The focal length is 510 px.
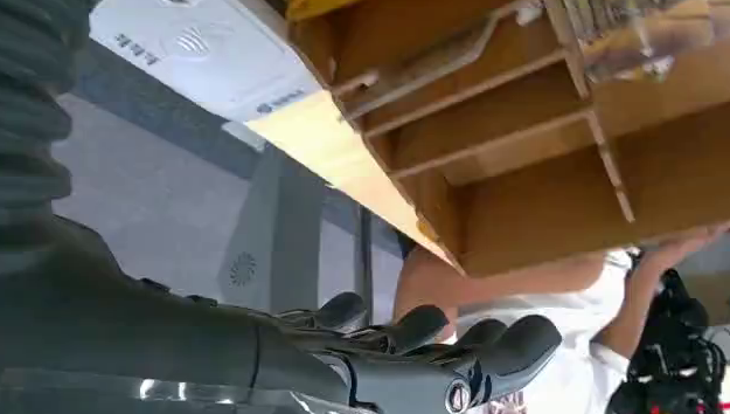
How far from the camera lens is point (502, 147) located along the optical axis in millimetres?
294

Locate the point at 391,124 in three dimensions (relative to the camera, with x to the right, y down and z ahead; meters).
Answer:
(0.013, -0.039, 0.238)

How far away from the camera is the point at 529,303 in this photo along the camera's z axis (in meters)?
0.82

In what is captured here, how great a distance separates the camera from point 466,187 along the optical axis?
12.64 inches

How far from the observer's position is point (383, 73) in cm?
21.6

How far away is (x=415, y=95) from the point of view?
233 millimetres

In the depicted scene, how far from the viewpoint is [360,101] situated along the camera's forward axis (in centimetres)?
22.6

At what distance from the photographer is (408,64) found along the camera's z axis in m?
0.21

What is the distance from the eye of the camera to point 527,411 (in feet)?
2.65

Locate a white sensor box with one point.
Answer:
(203, 43)
